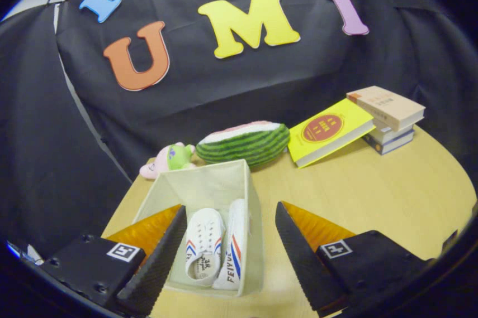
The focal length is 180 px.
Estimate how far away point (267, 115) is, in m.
0.76
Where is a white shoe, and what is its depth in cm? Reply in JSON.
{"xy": [207, 229], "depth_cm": 30.5}
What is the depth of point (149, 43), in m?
0.64
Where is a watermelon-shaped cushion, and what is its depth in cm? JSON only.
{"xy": [254, 141], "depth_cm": 49.0}
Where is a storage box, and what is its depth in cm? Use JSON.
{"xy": [209, 186], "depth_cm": 35.6}
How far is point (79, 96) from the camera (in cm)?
77.7
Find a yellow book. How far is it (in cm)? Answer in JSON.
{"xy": [321, 135], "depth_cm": 49.3}
